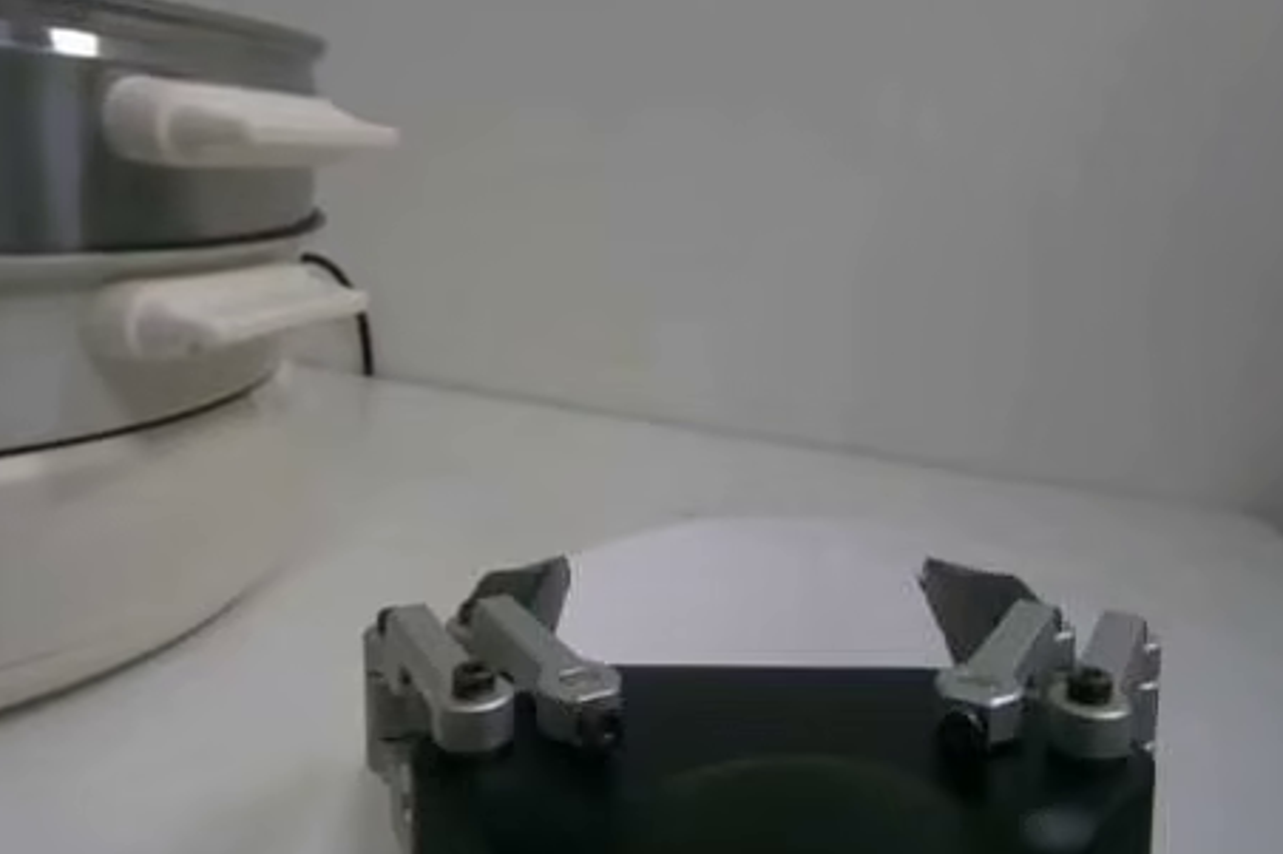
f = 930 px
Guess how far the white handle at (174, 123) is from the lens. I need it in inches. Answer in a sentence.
The white handle at (174, 123) has a depth from the camera of 10.4 in.
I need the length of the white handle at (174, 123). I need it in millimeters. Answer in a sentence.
Tip to tip, the white handle at (174, 123) measures about 90 mm.
